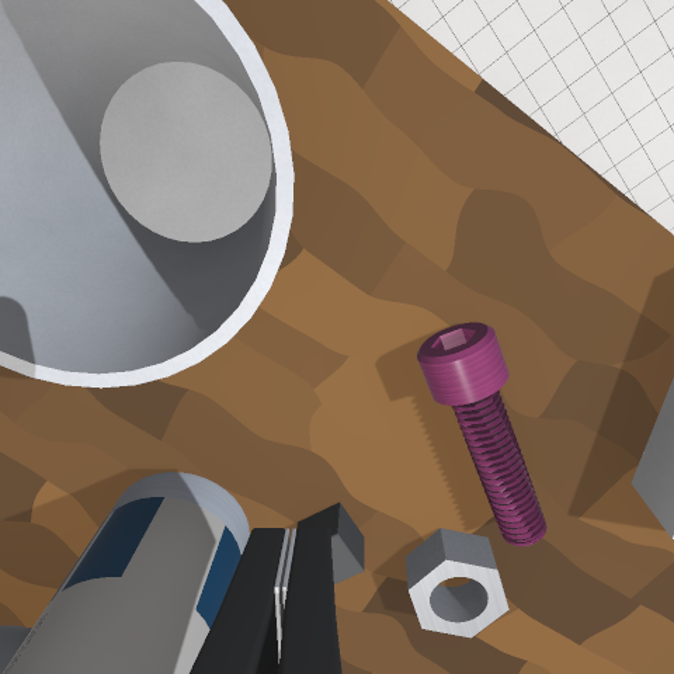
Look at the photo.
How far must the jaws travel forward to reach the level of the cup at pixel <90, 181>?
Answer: 6.1 centimeters
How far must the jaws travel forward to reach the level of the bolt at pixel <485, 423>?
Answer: 5.4 centimeters
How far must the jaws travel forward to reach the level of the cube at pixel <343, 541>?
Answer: 5.9 centimeters
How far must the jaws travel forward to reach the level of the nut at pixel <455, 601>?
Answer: 7.0 centimeters
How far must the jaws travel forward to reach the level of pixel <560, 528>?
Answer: 7.6 centimeters
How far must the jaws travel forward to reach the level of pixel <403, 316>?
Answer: 7.3 centimeters
